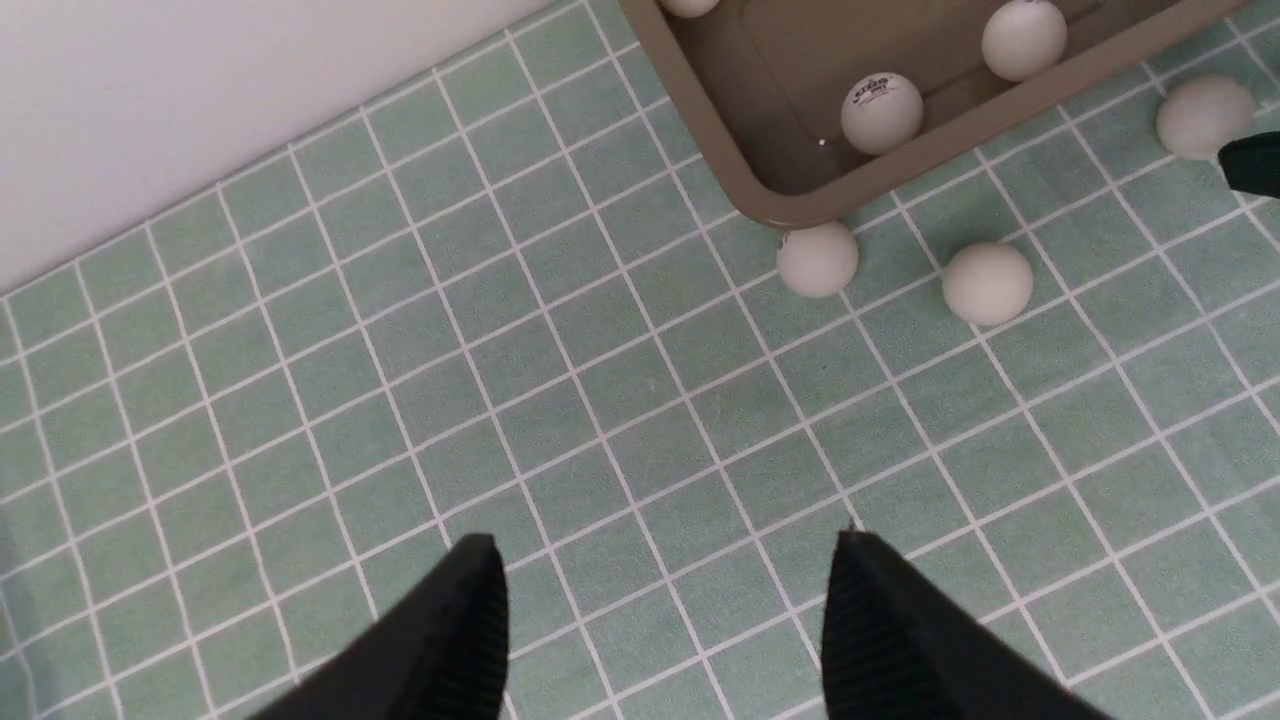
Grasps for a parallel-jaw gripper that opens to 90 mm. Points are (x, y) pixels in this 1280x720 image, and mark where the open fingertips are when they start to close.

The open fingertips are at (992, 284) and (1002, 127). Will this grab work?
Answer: No

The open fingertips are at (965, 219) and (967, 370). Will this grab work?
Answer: Yes

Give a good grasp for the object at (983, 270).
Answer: [[925, 262], [1037, 326]]

